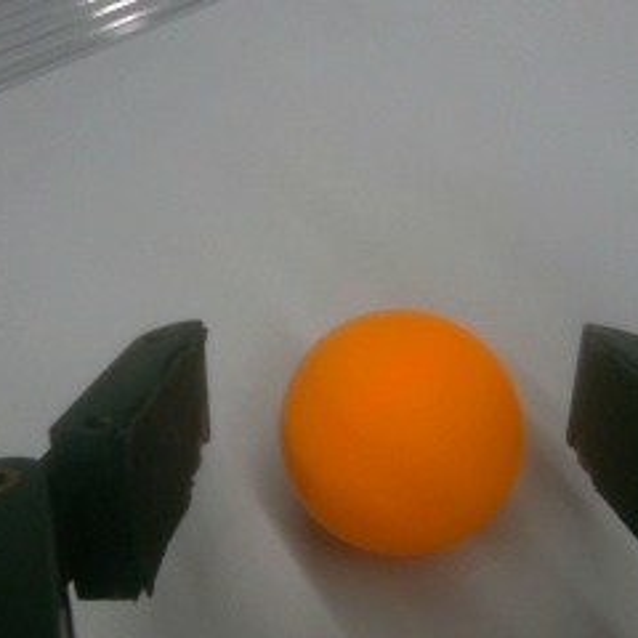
2.9 centimetres wide hole, the orange ball pass or not
Write 1 for yes and 0 for no. 0
Tell me the distance from the viewpoint to the orange ball. Spell it out. nine centimetres
